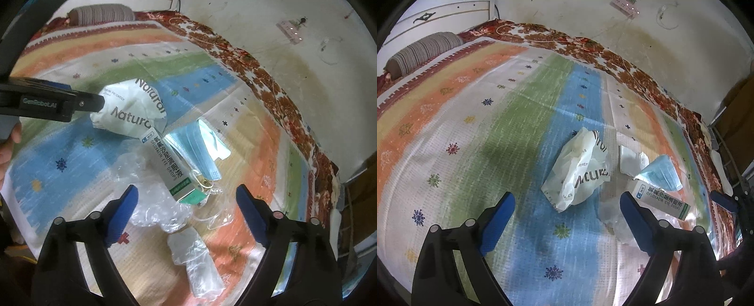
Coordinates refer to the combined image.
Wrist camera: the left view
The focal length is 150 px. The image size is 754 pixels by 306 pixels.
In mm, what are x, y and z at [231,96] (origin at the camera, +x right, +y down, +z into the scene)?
(157, -186, 480)

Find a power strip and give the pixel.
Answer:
(291, 30)

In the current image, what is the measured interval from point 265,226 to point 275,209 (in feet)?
1.158

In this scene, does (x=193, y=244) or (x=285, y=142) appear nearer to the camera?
(x=193, y=244)

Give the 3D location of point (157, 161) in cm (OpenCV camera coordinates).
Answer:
(-3.3, 1.5, 16.0)

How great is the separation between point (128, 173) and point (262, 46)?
3.520 feet

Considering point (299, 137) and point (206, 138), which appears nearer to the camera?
point (206, 138)

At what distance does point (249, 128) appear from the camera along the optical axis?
0.429 m

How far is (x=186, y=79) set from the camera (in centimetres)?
41.0

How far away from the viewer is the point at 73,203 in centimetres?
14.7

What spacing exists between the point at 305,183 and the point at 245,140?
46.0 cm

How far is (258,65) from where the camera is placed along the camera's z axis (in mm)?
783

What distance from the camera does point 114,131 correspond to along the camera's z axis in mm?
219

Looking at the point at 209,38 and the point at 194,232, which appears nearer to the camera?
the point at 194,232

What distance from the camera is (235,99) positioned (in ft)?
1.609

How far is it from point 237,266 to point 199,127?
0.278 m

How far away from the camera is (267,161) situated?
0.395 m

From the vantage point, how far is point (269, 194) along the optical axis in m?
0.335
